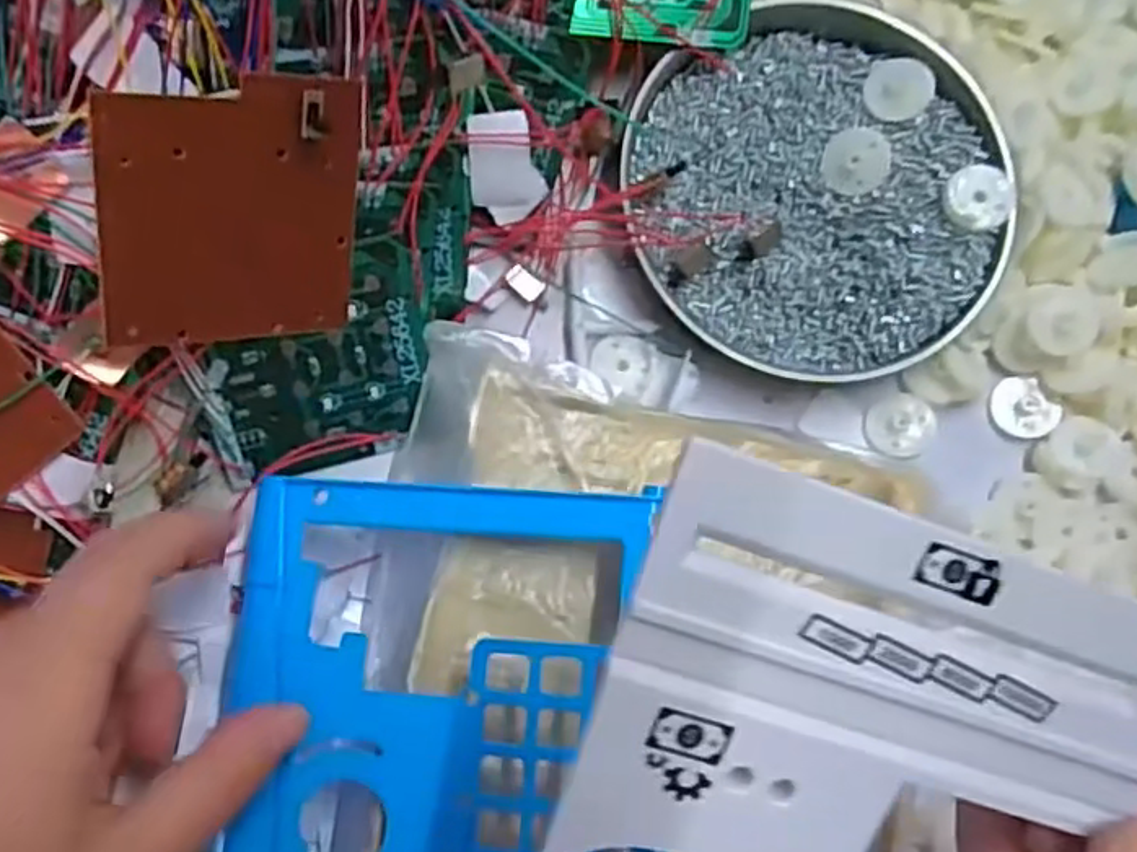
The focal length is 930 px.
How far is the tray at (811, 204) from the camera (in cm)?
32.9
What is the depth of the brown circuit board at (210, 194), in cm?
26.0
